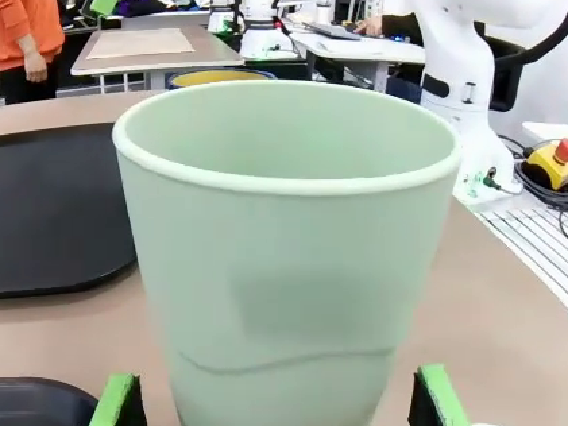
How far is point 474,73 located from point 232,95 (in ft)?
2.052

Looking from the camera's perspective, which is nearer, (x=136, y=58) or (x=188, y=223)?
(x=188, y=223)

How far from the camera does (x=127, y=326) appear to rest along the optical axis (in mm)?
276

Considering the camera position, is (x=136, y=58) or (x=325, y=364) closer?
(x=325, y=364)

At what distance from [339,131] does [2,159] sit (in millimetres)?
491

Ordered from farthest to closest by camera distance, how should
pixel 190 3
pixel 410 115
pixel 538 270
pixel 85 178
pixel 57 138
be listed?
1. pixel 190 3
2. pixel 538 270
3. pixel 57 138
4. pixel 85 178
5. pixel 410 115

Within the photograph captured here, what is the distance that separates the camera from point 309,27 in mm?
2366

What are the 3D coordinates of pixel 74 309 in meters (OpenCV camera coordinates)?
(-0.133, 0.060, 0.287)

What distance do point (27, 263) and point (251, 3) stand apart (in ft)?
5.115

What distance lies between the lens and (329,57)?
6.226 ft

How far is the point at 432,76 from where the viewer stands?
28.22 inches

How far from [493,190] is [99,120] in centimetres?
61.4

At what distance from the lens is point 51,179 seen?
0.451 meters

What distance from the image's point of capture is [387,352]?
0.118 meters

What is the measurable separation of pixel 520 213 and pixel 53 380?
74.3 cm

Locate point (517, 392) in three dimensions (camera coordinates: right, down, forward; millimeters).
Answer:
(132, 99, 239)

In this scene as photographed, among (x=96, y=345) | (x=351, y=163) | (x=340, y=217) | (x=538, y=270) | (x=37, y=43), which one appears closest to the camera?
(x=340, y=217)

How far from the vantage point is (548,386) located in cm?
24.4

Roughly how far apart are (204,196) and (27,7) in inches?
76.67

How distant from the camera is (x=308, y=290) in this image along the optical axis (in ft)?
0.307

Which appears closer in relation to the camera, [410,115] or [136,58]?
[410,115]

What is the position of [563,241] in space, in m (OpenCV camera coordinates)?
(0.438, 0.039, 0.681)

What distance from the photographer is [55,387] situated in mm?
211
